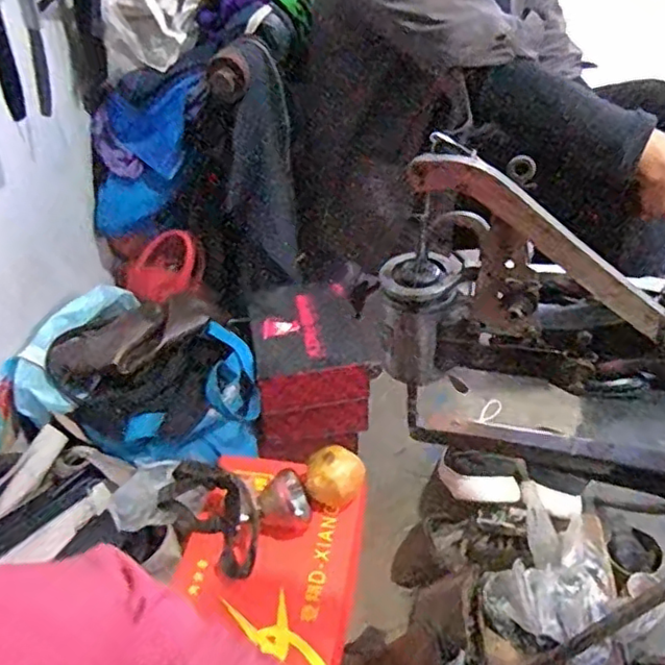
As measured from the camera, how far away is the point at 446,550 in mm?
847

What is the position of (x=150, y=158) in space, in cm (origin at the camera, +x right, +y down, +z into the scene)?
(-29.2, -27.9, 103.9)

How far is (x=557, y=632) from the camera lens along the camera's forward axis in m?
0.74

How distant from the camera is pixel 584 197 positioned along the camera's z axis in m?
0.84

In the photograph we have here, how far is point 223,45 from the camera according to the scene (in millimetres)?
971

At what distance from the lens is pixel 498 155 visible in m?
0.86

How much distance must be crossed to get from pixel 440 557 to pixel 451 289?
505 mm

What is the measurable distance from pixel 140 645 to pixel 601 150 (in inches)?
29.59

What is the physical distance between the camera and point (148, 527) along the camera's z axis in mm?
804

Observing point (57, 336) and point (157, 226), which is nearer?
point (57, 336)

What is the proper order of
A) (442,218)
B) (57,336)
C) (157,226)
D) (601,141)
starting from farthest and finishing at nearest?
1. (157,226)
2. (57,336)
3. (601,141)
4. (442,218)

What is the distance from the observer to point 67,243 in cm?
103.5

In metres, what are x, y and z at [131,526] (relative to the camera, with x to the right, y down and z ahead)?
(-0.249, 0.242, 0.805)

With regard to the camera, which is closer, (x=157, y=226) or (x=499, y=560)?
(x=499, y=560)

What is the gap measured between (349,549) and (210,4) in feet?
2.66

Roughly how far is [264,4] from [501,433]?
0.74 meters

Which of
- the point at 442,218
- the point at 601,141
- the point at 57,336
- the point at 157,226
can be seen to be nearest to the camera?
the point at 442,218

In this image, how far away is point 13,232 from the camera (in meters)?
0.93

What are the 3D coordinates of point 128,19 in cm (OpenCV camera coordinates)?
(-30.0, -46.2, 95.4)

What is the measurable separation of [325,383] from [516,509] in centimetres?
30.1

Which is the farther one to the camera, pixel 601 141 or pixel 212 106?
pixel 212 106

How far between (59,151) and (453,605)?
850mm

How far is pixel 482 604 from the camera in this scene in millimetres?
780
